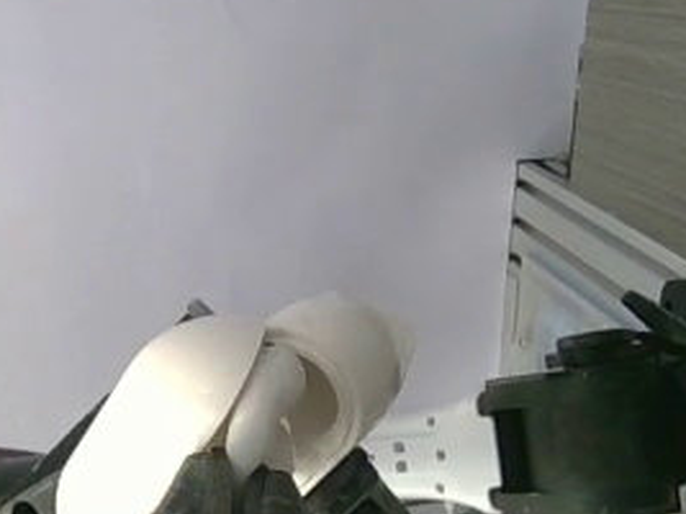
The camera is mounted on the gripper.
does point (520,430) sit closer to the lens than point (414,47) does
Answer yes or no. Yes
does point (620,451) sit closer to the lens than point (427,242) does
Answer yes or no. Yes
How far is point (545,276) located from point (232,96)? ~0.258 m
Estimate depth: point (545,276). ~0.746 m
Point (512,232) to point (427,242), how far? ~0.067 m
